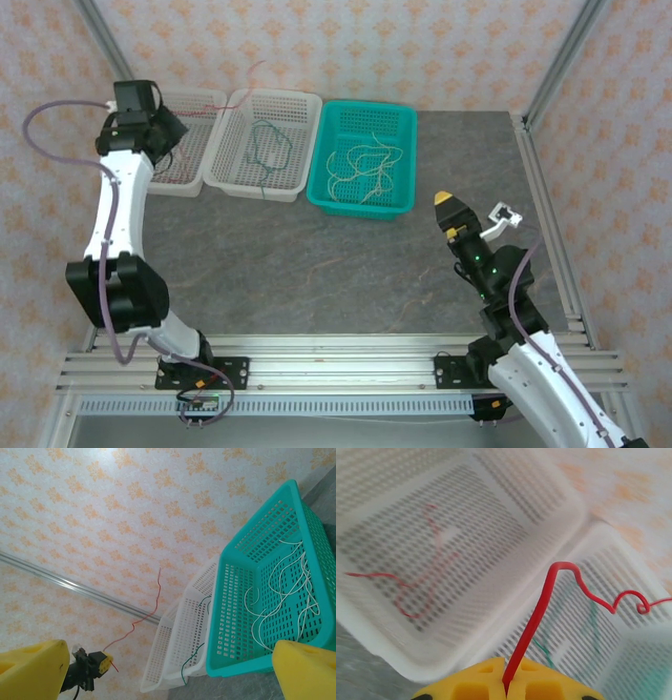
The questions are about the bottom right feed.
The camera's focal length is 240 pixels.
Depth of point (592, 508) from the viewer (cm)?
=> 40.9
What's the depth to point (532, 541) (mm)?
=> 421
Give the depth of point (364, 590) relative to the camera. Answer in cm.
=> 30.4
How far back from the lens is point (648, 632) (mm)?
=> 439
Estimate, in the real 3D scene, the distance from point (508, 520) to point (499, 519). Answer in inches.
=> 0.7
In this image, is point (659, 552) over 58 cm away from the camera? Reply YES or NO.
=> NO.
